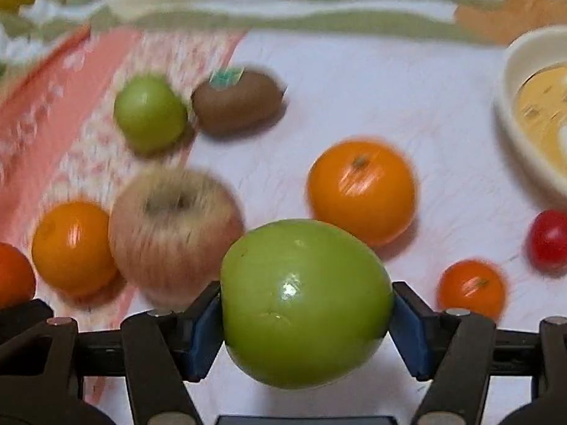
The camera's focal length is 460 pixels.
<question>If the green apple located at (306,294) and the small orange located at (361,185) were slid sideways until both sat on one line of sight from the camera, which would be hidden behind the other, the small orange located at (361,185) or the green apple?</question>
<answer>the small orange</answer>
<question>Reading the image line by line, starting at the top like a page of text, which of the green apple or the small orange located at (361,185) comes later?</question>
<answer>the green apple</answer>
